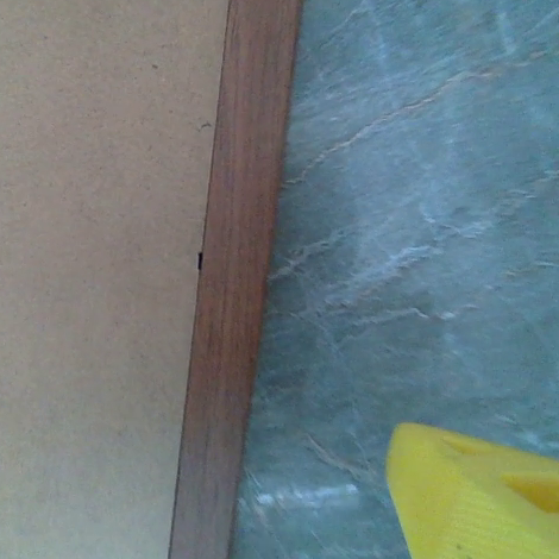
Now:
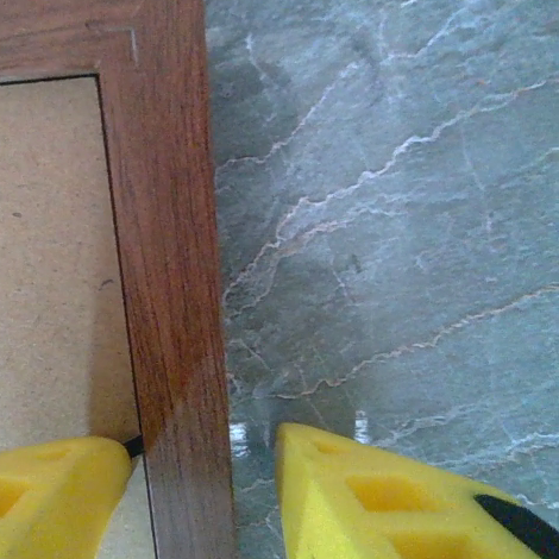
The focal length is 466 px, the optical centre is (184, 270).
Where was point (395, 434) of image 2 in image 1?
[291, 262]
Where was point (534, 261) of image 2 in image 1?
[364, 98]
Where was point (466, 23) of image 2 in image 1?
out of view
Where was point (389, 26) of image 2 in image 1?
out of view
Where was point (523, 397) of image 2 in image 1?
[389, 215]
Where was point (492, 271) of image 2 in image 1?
[333, 112]
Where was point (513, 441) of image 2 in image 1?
[391, 257]
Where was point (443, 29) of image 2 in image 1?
out of view
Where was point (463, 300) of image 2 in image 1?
[316, 139]
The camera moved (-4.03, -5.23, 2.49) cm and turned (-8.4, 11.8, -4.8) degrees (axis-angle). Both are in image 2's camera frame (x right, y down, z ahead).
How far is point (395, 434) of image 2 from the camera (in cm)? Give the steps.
Match in image 1: (291, 262)
Lens distortion: small
With the camera's turn undone = (291, 262) rotated by (8.4, -11.8, 4.8) degrees = (197, 199)
Shift in y = 199 − 434 = -235 px
Pixels from centre = 199 − 270 = -71 px
Depth = (focal length × move down − pixels from centre × move ahead) ÷ shift = (466 × (-5.23) − (-71) × 2.49) ÷ (-235) = (-2437.18 − (-176.79)) ÷ (-235) = -2260.39 ÷ (-235) = 9.6 cm
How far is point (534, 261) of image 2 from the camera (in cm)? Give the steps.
Match in image 1: (364, 98)
Lens distortion: small
With the camera's turn undone = (364, 98) rotated by (8.4, -11.8, 4.8) degrees = (285, 41)
Shift in x = 285 − 534 = -249 px
Pixels from centre = 285 − 184 = 101 px
Depth = (focal length × move right − pixels from centre × move ahead) ÷ shift = (466 × (-4.03) − 101 × 2.49) ÷ (-249) = (-1877.98 − 251.49) ÷ (-249) = -2129.47 ÷ (-249) = 8.6 cm
